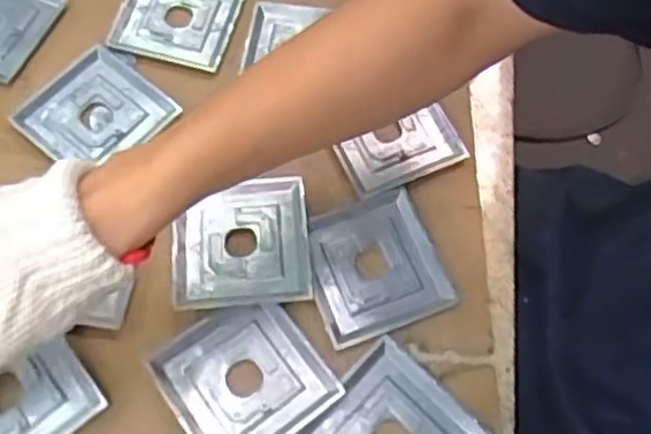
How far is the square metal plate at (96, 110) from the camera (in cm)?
55.6
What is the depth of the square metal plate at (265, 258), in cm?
50.5
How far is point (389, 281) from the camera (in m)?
0.51
